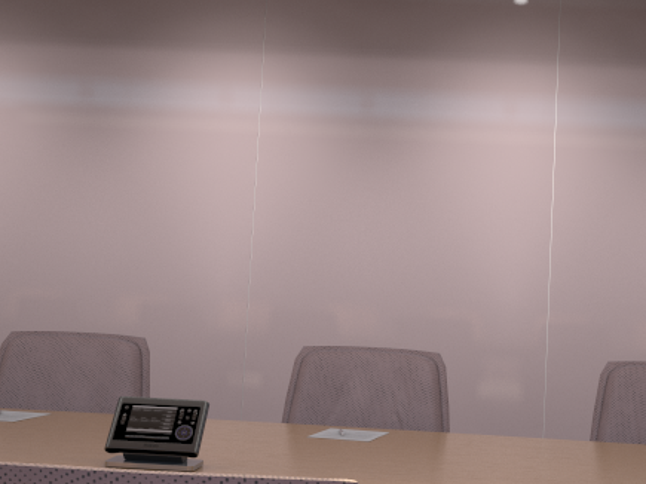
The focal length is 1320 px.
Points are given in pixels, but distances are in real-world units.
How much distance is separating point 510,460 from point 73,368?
1.71 m

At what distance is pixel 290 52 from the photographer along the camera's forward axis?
6957 mm

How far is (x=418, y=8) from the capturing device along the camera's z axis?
6876mm

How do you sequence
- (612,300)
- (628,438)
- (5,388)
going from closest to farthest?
(628,438) → (5,388) → (612,300)

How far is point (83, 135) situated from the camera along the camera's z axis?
7.08 metres

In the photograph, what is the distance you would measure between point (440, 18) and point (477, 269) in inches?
52.5

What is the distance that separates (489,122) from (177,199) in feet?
5.54

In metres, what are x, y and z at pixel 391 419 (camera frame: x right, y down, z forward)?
(0.22, 0.55, 4.16)

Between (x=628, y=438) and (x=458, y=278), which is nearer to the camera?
(x=628, y=438)

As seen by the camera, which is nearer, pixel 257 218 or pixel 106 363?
pixel 106 363

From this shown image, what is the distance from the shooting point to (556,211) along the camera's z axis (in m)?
6.75

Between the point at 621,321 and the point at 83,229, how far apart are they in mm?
2845

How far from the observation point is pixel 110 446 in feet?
9.30

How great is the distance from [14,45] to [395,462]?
4734 millimetres

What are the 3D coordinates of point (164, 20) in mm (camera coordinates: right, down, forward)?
(-844, -1185, 7050)

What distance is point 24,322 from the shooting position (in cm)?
709

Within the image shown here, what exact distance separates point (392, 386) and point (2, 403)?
1.24 meters

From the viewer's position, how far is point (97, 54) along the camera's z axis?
7.09 metres

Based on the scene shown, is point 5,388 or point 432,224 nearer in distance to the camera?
point 5,388

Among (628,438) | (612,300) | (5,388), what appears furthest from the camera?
(612,300)

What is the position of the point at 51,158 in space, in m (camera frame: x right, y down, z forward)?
(-1.43, -0.45, 7.10)

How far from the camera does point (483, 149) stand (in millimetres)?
6807

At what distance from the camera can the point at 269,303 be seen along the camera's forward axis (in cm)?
692
